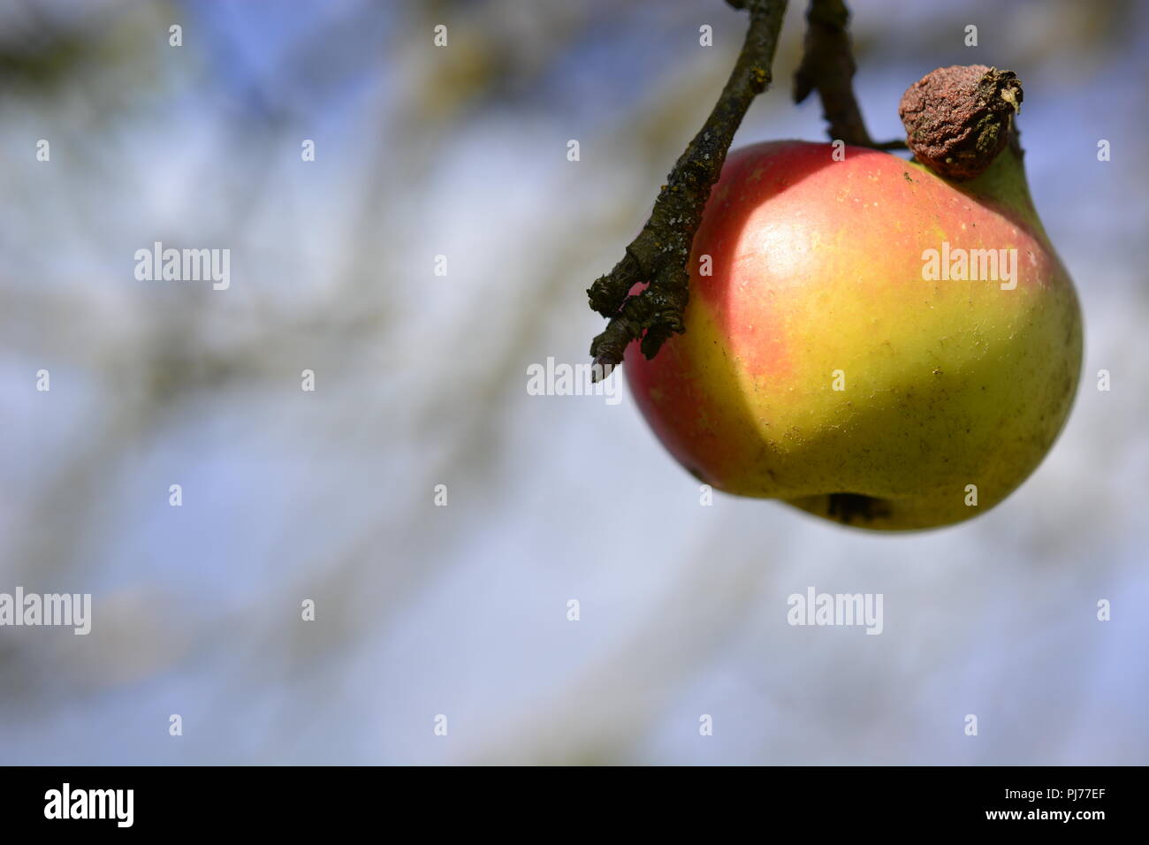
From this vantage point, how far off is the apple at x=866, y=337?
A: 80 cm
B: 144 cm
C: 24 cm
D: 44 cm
C
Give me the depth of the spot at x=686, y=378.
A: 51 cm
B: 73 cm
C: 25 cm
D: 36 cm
C
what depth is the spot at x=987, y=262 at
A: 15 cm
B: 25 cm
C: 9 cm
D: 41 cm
B
